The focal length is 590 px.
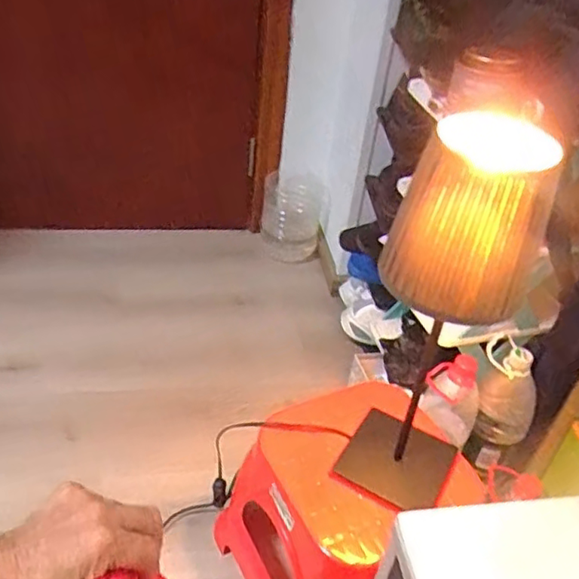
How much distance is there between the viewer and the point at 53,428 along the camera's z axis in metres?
1.03

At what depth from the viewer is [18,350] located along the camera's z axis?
3.952 feet

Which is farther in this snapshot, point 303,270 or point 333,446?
point 303,270

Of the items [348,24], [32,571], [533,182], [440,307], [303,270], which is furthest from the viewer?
[303,270]

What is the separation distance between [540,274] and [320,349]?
531 millimetres

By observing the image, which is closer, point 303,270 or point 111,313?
point 111,313

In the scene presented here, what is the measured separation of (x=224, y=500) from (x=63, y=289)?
68.8 cm

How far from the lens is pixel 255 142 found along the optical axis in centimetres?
142.1

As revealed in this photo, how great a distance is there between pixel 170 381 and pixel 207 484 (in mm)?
239

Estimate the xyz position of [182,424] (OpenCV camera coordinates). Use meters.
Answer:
(-0.194, 0.244, 1.067)

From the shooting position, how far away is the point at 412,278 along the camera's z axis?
1.804ft

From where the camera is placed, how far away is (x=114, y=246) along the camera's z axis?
1467 millimetres

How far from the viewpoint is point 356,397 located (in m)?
0.86

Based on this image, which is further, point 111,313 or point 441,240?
point 111,313

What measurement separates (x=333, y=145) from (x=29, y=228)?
794mm

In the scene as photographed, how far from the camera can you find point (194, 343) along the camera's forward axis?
4.144 ft

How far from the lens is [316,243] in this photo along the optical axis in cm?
153.2

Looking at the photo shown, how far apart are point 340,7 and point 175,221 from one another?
65.8 cm

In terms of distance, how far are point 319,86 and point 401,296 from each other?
983mm

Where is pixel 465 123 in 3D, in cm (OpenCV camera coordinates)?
(15.3, -14.4, 51.3)

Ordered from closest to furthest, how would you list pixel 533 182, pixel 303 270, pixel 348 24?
pixel 533 182 → pixel 348 24 → pixel 303 270

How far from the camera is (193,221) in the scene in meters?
1.57

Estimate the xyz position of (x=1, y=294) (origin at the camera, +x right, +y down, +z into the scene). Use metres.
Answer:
(-0.661, 0.011, 1.355)
